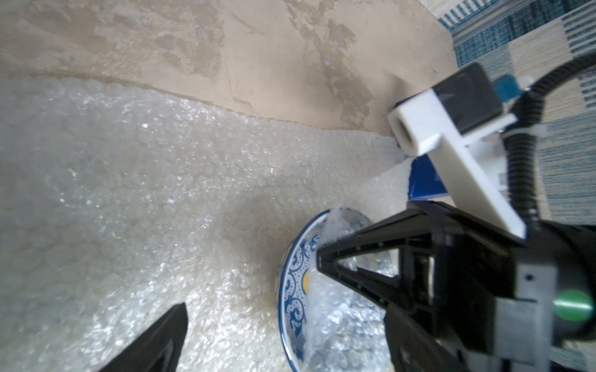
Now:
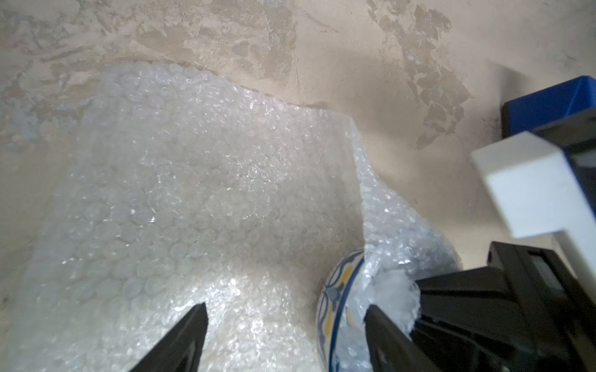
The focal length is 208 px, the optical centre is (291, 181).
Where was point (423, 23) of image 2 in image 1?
[335, 34]
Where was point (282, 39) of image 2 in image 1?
[209, 36]
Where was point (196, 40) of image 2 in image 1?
[110, 28]
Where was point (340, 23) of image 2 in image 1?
[265, 26]
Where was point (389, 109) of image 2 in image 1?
[313, 106]
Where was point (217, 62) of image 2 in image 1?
[138, 54]
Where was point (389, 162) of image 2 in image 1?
[316, 152]
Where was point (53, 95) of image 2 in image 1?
out of view
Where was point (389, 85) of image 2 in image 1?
[311, 85]
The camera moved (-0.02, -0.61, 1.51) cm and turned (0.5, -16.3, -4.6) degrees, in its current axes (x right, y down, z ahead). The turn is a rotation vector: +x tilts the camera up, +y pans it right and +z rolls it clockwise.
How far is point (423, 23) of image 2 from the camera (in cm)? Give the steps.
In image 1: (335, 34)
Lens distortion: small, but non-square pixels can throw off triangulation
Depth by eye ≈ 21.7 cm
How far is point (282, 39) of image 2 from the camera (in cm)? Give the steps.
In image 1: (209, 36)
Lens distortion: small, but non-square pixels can throw off triangulation
Depth by eye ≈ 16.7 cm
